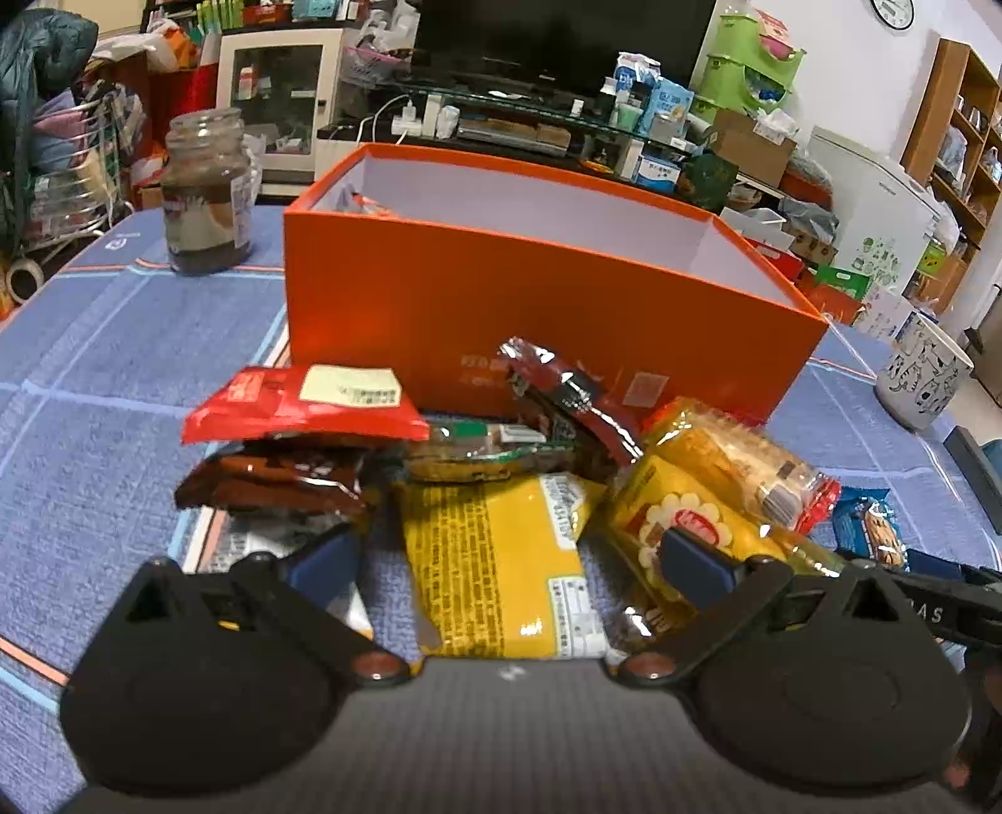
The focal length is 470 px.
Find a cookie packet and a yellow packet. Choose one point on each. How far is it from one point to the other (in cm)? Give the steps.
Cookie packet: pixel (468, 450), depth ≈ 16.5 cm
Yellow packet: pixel (492, 552), depth ≈ 14.8 cm
Offset in the image plane ≈ 3.4 cm
Depth offset = 16.5 − 14.8 = 1.7 cm
Distance = √(offset in the image plane² + depth offset²) = √(3.4² + 1.7²) = 3.8 cm
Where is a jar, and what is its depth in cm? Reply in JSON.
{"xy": [206, 182], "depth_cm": 25.8}
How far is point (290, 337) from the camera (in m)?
0.205
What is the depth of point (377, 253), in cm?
18.0
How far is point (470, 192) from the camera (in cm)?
31.8
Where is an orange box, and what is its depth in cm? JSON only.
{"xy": [627, 281], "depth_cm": 19.8}
